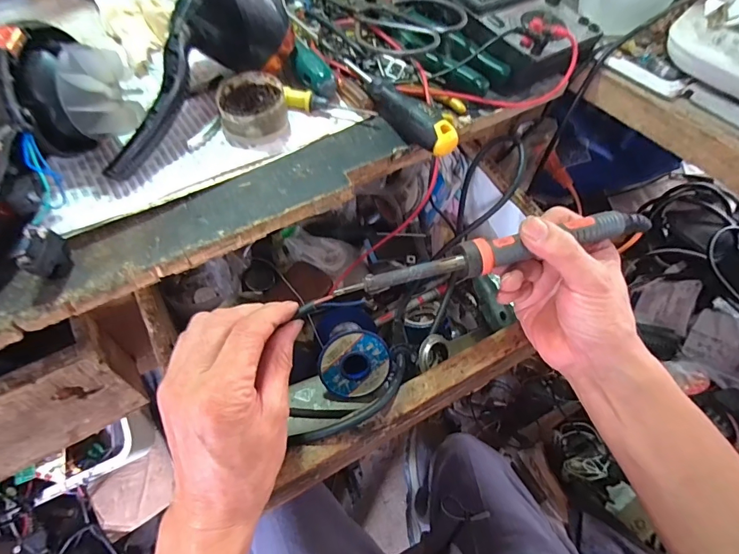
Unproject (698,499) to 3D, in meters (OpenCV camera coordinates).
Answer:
(0.219, 0.150, 0.301)

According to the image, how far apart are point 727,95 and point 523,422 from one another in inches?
28.67

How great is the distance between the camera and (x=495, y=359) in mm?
353

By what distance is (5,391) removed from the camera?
0.282 metres

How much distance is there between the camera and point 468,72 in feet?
1.288

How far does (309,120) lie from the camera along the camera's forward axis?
36.6cm

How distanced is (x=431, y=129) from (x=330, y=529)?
17.67 inches

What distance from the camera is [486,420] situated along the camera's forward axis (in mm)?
976

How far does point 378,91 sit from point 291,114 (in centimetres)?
7.9

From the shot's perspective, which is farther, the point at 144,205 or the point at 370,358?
the point at 370,358

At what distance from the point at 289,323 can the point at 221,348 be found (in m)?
0.053

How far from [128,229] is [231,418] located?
161 millimetres

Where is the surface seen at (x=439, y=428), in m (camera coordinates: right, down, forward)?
(0.169, 0.374, 1.051)

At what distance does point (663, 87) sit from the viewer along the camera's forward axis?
1.385 feet

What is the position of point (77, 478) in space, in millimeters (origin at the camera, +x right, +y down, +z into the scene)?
(-469, 323, 631)

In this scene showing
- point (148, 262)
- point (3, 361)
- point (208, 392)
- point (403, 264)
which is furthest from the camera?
point (403, 264)

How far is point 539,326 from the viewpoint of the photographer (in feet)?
1.117

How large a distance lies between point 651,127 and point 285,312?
15.90 inches

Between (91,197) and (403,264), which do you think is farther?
(403,264)

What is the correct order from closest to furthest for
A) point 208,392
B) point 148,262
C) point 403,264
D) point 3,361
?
point 208,392
point 148,262
point 3,361
point 403,264

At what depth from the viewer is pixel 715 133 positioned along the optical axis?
1.324ft

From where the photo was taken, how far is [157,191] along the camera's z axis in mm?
298

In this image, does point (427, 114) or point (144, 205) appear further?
point (427, 114)
